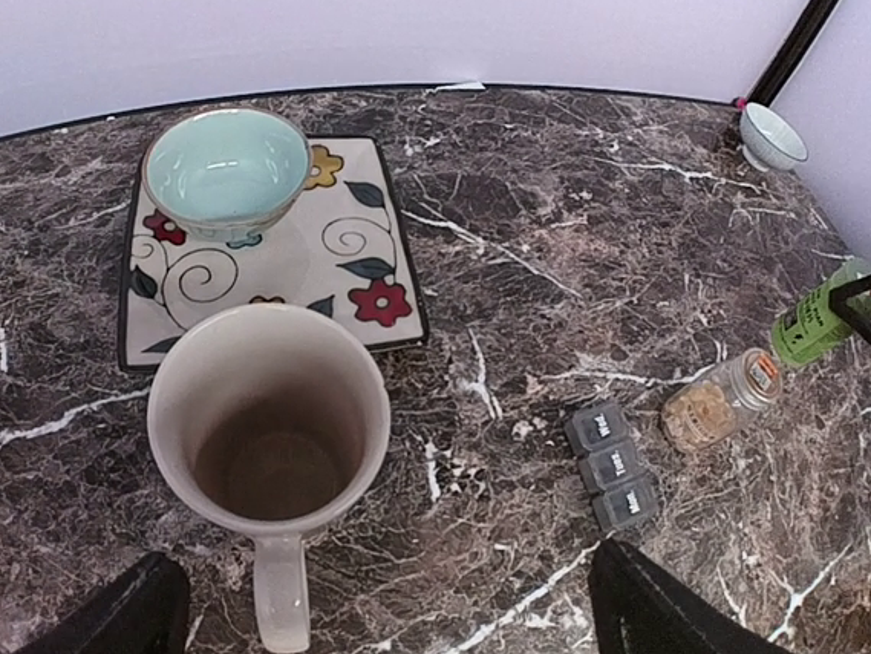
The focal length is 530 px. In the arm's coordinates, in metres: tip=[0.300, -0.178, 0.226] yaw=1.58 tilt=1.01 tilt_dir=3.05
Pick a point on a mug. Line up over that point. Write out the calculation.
Mug: at (271, 420)
Where the gripper would land: (333, 601)
Gap right in the image ≈ -0.039 m
Gap up in the image ≈ 0.099 m
Image right, in the arm's axes = (cos(yaw), sin(yaw)) = (cos(1.58), sin(1.58)) = (-0.009, 1.000)
Image up, in the arm's axes = (-sin(yaw), cos(yaw)) = (-1.000, -0.009)
Move = gap right * image right + gap up * image up = -0.039 * (-0.009, 1.000) + 0.099 * (-1.000, -0.009) = (-0.099, -0.040) m
New position = tip + move = (0.300, -0.178) + (-0.099, -0.040) = (0.201, -0.218) m
Length of the move = sqrt((-0.099)^2 + (-0.040)^2) = 0.107 m
Lined up to begin with (within 0.02 m)? 0.107 >= 0.02, so no
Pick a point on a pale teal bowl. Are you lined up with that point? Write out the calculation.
Pale teal bowl: at (224, 172)
Where the gripper would land: (333, 601)
Gap right in the image ≈ -0.093 m
Gap up in the image ≈ 0.285 m
Image right, in the arm's axes = (cos(yaw), sin(yaw)) = (cos(1.58), sin(1.58)) = (-0.009, 1.000)
Image up, in the arm's axes = (-sin(yaw), cos(yaw)) = (-1.000, -0.009)
Move = gap right * image right + gap up * image up = -0.093 * (-0.009, 1.000) + 0.285 * (-1.000, -0.009) = (-0.284, -0.096) m
New position = tip + move = (0.300, -0.178) + (-0.284, -0.096) = (0.016, -0.274) m
Length of the move = sqrt((-0.284)^2 + (-0.096)^2) = 0.300 m
Lined up (within 0.02 m)? 0.300 >= 0.02, so no
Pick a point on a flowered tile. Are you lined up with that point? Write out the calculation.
Flowered tile: at (336, 259)
Where the gripper would land: (333, 601)
Gap right in the image ≈ -0.005 m
Gap up in the image ≈ 0.235 m
Image right, in the arm's axes = (cos(yaw), sin(yaw)) = (cos(1.58), sin(1.58)) = (-0.009, 1.000)
Image up, in the arm's axes = (-sin(yaw), cos(yaw)) = (-1.000, -0.009)
Move = gap right * image right + gap up * image up = -0.005 * (-0.009, 1.000) + 0.235 * (-1.000, -0.009) = (-0.235, -0.007) m
New position = tip + move = (0.300, -0.178) + (-0.235, -0.007) = (0.065, -0.185) m
Length of the move = sqrt((-0.235)^2 + (-0.007)^2) = 0.235 m
Lined up (within 0.02 m)? 0.235 >= 0.02, so no
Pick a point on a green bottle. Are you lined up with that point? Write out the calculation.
Green bottle: at (809, 331)
Where the gripper would land: (333, 601)
Gap right in the image ≈ 0.368 m
Gap up in the image ≈ 0.151 m
Image right, in the arm's axes = (cos(yaw), sin(yaw)) = (cos(1.58), sin(1.58)) = (-0.009, 1.000)
Image up, in the arm's axes = (-sin(yaw), cos(yaw)) = (-1.000, -0.009)
Move = gap right * image right + gap up * image up = 0.368 * (-0.009, 1.000) + 0.151 * (-1.000, -0.009) = (-0.154, 0.367) m
New position = tip + move = (0.300, -0.178) + (-0.154, 0.367) = (0.146, 0.189) m
Length of the move = sqrt((-0.154)^2 + 0.367^2) = 0.398 m
Lined up (within 0.02 m)? 0.398 >= 0.02, so no
